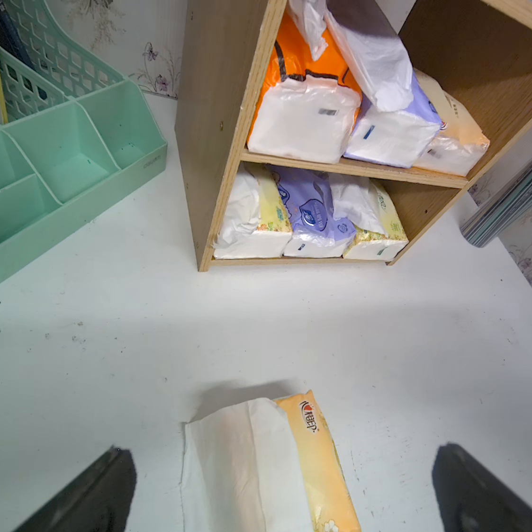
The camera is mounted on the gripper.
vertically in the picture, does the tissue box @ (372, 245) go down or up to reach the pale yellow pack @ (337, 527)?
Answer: Down
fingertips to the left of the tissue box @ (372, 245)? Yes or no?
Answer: Yes
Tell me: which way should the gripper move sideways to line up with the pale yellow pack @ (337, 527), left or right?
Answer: Right
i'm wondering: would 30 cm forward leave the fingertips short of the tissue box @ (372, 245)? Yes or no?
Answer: Yes
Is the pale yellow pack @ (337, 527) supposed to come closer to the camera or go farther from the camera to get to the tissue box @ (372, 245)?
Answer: Farther
